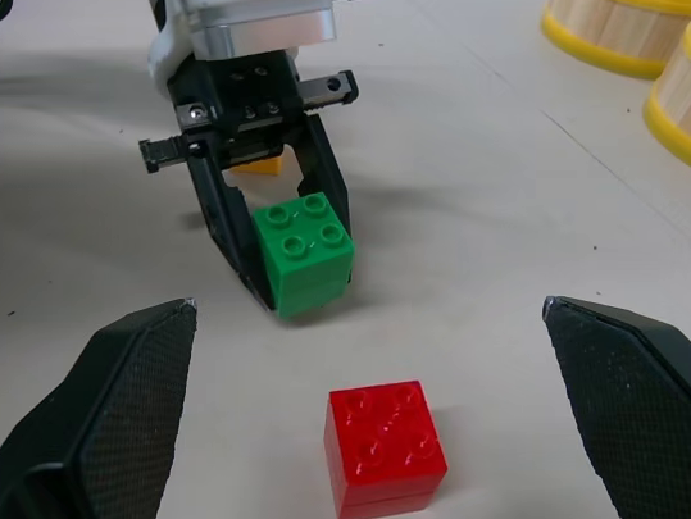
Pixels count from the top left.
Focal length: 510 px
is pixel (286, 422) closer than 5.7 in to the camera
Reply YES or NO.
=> NO
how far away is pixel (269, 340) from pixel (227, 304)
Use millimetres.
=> 26 mm
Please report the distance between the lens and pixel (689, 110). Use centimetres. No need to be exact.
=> 33 cm
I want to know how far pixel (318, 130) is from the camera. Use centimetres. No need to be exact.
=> 22 cm
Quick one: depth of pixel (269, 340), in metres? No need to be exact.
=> 0.21 m
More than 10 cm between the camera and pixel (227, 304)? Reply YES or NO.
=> YES
